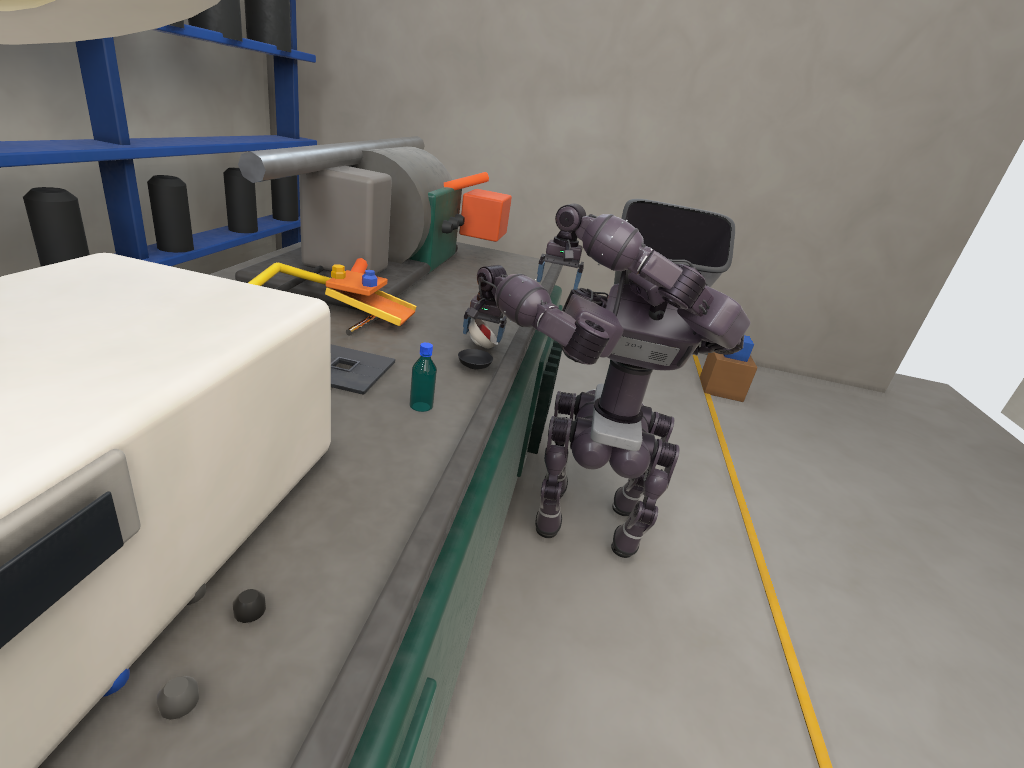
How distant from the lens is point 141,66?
310.2cm

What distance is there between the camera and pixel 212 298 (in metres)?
0.834

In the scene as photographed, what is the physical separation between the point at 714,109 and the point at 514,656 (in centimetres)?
373.9

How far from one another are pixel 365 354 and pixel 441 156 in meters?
3.275

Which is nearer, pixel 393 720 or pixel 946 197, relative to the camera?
pixel 393 720

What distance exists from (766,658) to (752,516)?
839mm

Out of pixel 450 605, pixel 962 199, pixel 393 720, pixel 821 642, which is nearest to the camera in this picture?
pixel 393 720

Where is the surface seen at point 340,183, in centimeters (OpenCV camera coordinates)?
(-55.5, -64.9, 171.2)

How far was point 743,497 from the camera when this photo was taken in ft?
8.957

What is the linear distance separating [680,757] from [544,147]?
3829mm

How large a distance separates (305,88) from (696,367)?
3.799m

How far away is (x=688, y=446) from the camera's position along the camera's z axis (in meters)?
3.113

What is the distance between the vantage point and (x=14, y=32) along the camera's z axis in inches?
20.64

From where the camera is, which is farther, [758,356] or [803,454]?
[758,356]

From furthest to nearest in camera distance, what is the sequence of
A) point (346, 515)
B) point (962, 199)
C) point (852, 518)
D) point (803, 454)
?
1. point (962, 199)
2. point (803, 454)
3. point (852, 518)
4. point (346, 515)

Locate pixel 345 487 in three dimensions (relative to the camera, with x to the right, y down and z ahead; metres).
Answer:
(-0.305, 0.190, 0.969)

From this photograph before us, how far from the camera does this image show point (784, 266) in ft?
13.399

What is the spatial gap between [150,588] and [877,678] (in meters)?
2.297

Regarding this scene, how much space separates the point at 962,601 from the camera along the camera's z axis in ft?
7.579

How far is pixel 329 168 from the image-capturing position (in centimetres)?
173.4

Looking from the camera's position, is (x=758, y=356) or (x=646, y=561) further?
(x=758, y=356)

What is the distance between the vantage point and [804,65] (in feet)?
11.567

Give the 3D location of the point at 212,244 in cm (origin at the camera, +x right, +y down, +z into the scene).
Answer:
(-178.3, -83.0, 314.6)
